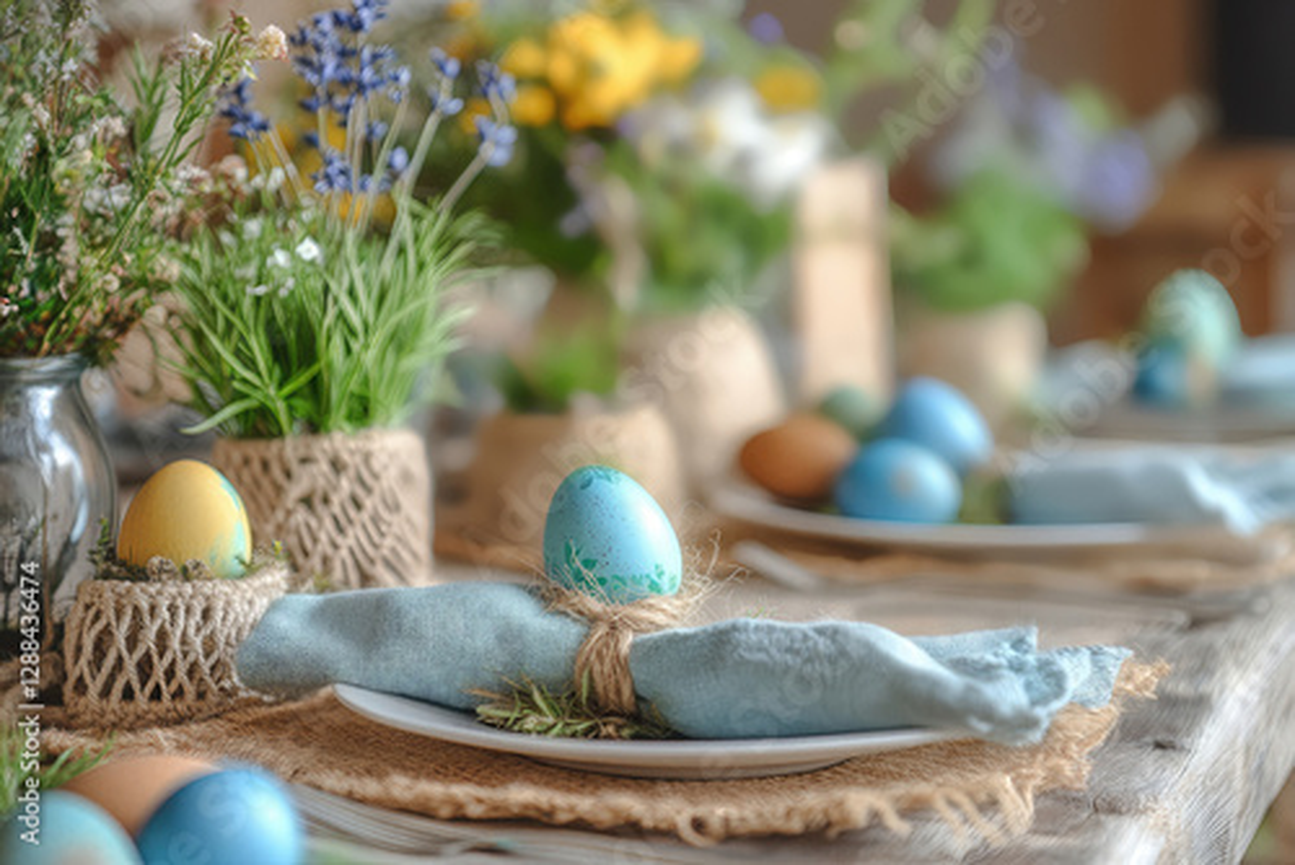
What is the length of the white ceramic plate located at (635,752) at its widest or tallest, whichever is longer?
Answer:
195 mm
What is the length of the blue linen napkin located at (682,661) at its widest or tallest, whichever is longer?
Answer:
273 mm
Can you tell how far the blue linen napkin located at (682,661) is from the camera?
Answer:
701 mm
how far the rosemary sprig located at (563,713) from the white ceramic plate located at (635,752)
Answer:
40 mm
